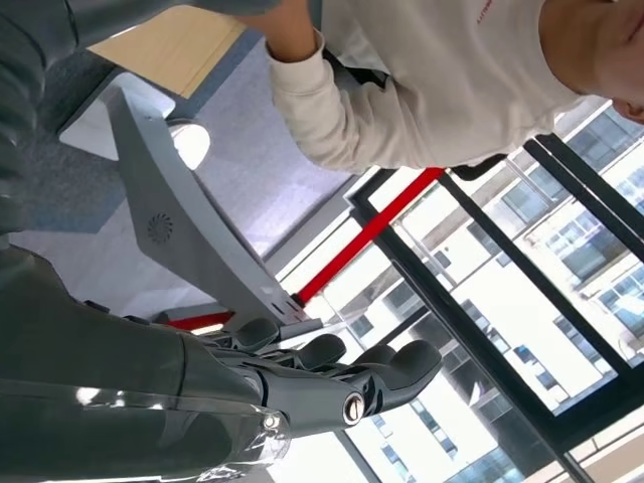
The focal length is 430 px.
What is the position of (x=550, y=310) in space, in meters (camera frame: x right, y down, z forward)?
(1.550, 0.468, 2.920)

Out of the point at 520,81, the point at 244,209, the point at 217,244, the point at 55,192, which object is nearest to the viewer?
the point at 520,81

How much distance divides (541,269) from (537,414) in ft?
3.128

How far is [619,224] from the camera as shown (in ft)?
8.780

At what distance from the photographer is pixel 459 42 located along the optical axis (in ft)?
2.300

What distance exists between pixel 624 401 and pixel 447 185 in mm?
1792

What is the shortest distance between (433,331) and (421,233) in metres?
0.794

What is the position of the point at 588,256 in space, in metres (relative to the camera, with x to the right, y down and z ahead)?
(1.752, 0.097, 2.840)

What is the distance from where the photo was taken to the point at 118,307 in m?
2.702

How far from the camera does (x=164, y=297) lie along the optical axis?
117.79 inches

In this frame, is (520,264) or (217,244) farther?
(520,264)

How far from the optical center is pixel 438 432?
11.253 feet

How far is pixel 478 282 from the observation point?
3.162 meters

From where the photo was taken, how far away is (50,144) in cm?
143.6

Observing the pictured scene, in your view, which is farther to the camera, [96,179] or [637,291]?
[637,291]

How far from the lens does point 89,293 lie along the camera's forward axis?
237.1 cm

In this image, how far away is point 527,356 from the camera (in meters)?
2.967

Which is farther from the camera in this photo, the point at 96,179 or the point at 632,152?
the point at 632,152

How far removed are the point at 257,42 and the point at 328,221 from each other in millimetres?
1924

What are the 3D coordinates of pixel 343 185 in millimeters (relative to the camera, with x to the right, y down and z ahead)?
(168, -436, 3405)

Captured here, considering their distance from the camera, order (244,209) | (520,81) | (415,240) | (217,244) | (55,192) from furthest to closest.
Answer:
(415,240) → (244,209) → (55,192) → (217,244) → (520,81)

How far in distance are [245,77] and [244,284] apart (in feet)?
3.218

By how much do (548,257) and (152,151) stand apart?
2649mm
